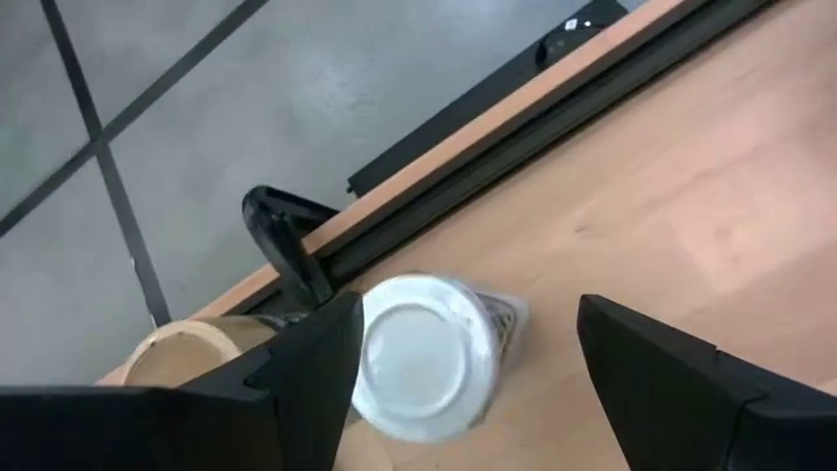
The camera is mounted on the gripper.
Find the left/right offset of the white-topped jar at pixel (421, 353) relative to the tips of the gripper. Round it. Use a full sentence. Centering the tool tip on the white-topped jar at pixel (421, 353) calls for a sideways translation of 1 cm to the left.
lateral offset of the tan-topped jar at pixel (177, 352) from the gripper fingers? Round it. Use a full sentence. The sideways correction needed to align the end effector with the tan-topped jar at pixel (177, 352) is 9 cm to the left.
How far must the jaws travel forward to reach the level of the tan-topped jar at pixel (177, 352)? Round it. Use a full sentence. The forward distance from the fingertips along the approach axis to the tan-topped jar at pixel (177, 352) is 2 cm.
